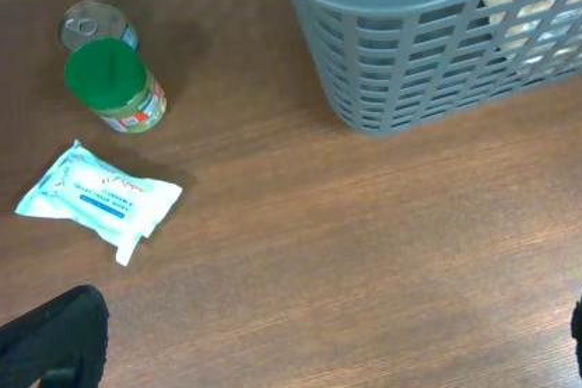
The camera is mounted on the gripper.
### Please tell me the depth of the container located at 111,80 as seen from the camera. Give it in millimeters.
It's roughly 414mm from the lens.

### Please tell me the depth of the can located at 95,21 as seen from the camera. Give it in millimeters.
It's roughly 493mm from the lens.

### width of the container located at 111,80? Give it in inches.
About 2.4in.

